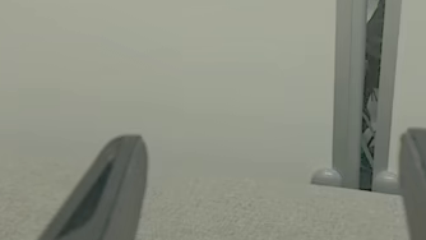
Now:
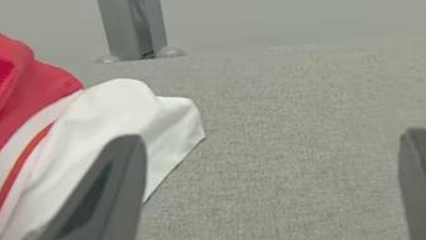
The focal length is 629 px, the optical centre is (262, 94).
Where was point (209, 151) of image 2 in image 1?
out of view
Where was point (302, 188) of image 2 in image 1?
out of view
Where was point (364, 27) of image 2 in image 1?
out of view
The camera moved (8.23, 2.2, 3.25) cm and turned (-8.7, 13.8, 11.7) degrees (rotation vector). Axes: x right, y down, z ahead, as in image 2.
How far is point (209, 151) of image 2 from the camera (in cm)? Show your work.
In image 1: out of view, so can't triangulate
Estimated depth ~ 31.9 cm
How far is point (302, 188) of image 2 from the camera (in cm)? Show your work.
In image 1: out of view, so can't triangulate
Estimated depth ~ 28.9 cm
